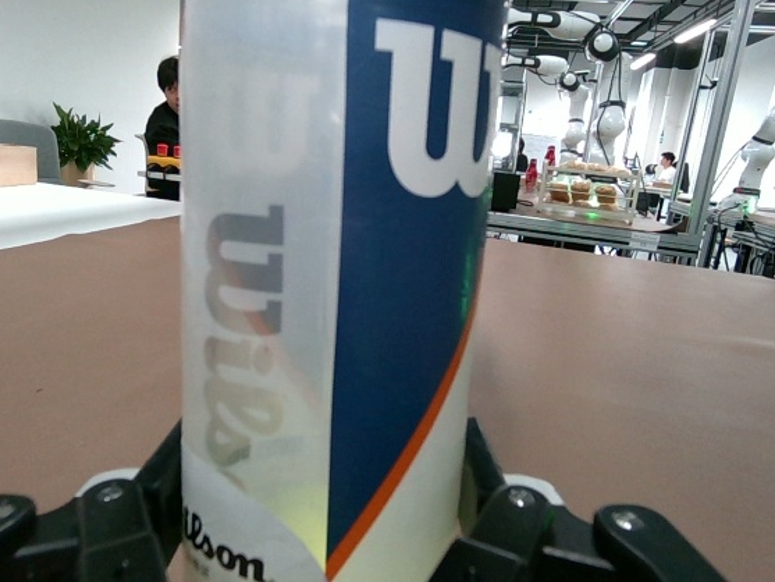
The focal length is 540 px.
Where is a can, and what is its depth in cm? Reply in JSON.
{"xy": [342, 35], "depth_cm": 8.0}
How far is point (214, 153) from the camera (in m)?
0.089
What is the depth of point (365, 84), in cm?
8.2
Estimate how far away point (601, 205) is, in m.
1.917
